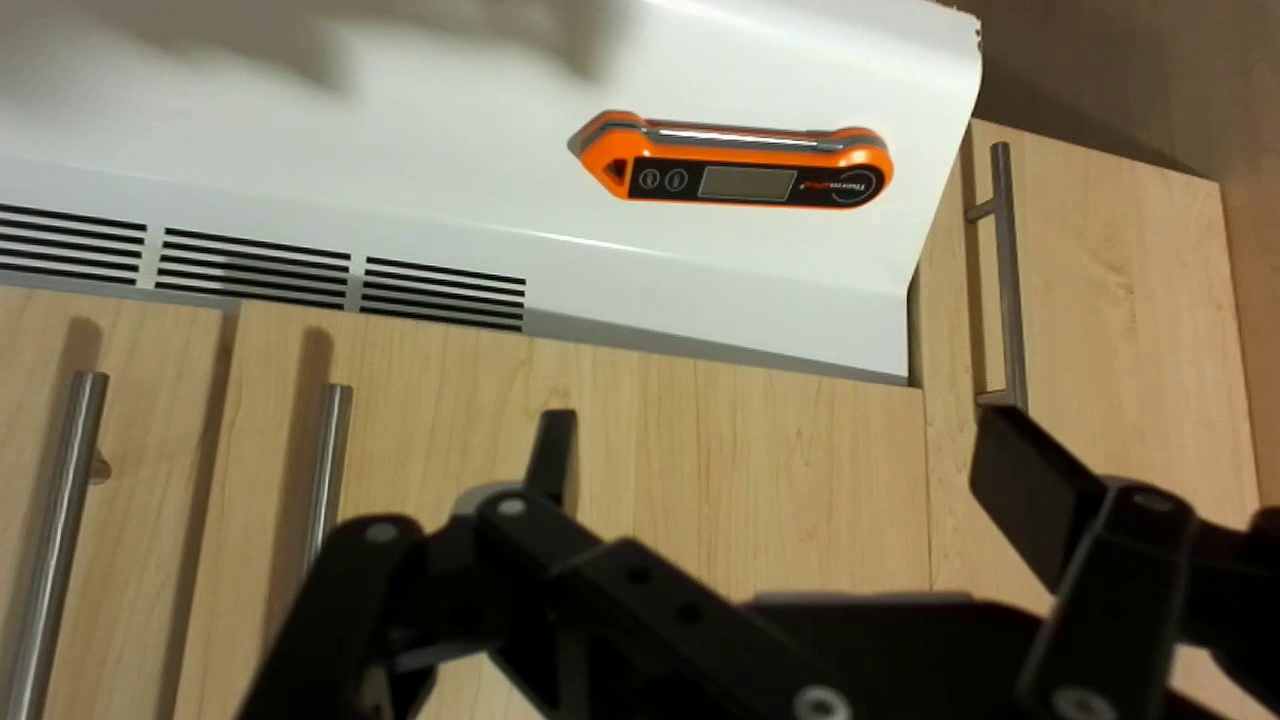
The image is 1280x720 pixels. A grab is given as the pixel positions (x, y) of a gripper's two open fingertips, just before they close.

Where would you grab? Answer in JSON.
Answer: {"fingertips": [[731, 211], [766, 95]]}

